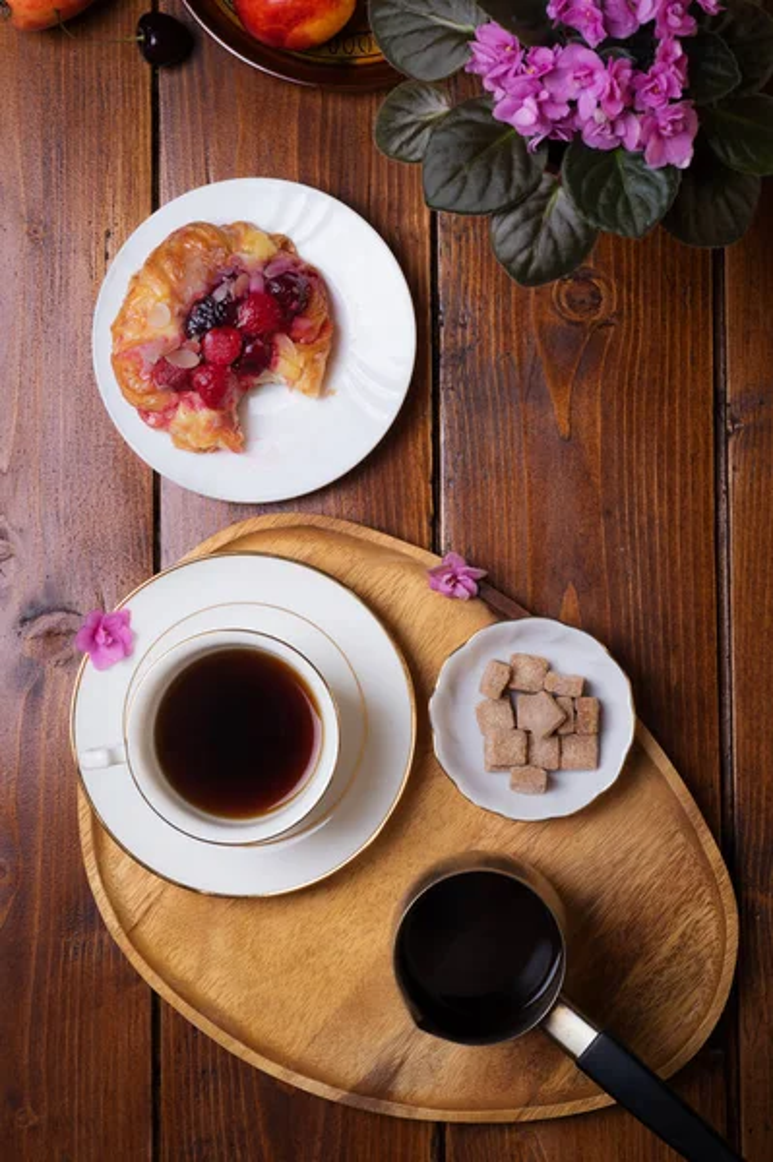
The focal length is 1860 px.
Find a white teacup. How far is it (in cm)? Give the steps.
Pixel: (152, 767)
Edge pixels: (84, 752), (338, 748)
Apparent size = √((338 - 84)² + (752 - 748)²) = 254 px
True size ≈ 10.7 cm
Distance from the camera = focal length × true size / apparent size = 1860 × 10.7 / 254 = 78.4 cm
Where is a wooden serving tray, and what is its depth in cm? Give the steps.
Pixel: (341, 922)
Edge pixels: (86, 847), (731, 951)
Apparent size = √((731 - 86)² + (951 - 847)²) = 653 px
True size ≈ 29.3 cm
Distance from the camera = focal length × true size / apparent size = 1860 × 29.3 / 653 = 83.5 cm
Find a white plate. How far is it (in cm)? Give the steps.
Pixel: (347, 678)
Edge pixels: (235, 895), (285, 562)
Apparent size = √((285 - 235)² + (895 - 562)²) = 337 px
True size ≈ 14.8 cm
Distance from the camera = focal length × true size / apparent size = 1860 × 14.8 / 337 = 81.7 cm
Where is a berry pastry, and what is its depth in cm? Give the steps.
Pixel: (217, 330)
Edge pixels: (138, 411), (295, 250)
Apparent size = √((295 - 138)² + (411 - 250)²) = 225 px
True size ≈ 10.0 cm
Distance from the camera = focal length × true size / apparent size = 1860 × 10.0 / 225 = 82.7 cm
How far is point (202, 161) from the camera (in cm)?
86.0
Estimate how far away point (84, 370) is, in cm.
85.8
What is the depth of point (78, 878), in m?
0.851
